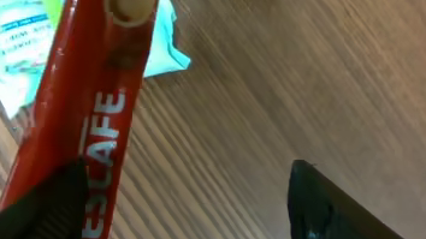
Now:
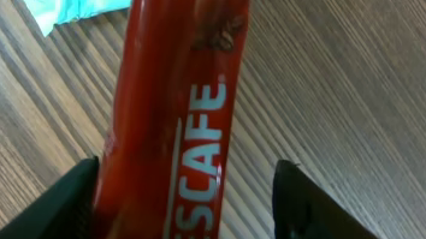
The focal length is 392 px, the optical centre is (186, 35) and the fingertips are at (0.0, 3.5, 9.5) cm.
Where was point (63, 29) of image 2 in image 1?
[28, 108]
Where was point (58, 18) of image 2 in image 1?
[24, 101]
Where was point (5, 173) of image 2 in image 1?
out of view
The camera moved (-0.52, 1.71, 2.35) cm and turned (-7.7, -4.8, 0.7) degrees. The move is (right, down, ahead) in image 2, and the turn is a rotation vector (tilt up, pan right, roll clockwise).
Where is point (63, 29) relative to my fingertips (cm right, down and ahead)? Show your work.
Match in image 1: (28, 108)
Lens distortion: small
Corrected for the turn = (28, 108) rotated by (7.7, 4.8, -0.7) degrees = (68, 55)
Shift in y = 55 - 29 = 26 px
Pixels from centre = 55 - 35 = 20 px
Depth = (focal length * move down - pixels from centre * move ahead) / shift = (392 * 1.71 - 20 * 2.35) / 26 = (670.32 - 47) / 26 = 623.32 / 26 = 24.0 cm
Right of the camera = (x - centre x) * depth / focal length = (63 - 186) * 24.0 / 392 = -7.5 cm
Down from the camera = (y - centre y) * depth / focal length = (29 - 35) * 24.0 / 392 = -0.4 cm
Offset = (right, down, depth) - fingertips = (-7.5, -0.4, 24.0) - (0.0, 3.5, 9.5) = (-7.5, -3.9, 14.5) cm
Is that point where the fingertips would close? no
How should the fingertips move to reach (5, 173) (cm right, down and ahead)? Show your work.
Match in image 1: out of view, so can't triangulate
Estimated depth ≈ 23.7 cm
Right of the camera ≈ -11.1 cm
Down from the camera ≈ 8.5 cm
Offset = (right, down, depth) - fingertips = (-11.1, 8.5, 23.7) - (0.0, 3.5, 9.5) = (-11.1, 5.0, 14.2) cm
Is that point where the fingertips would close? no
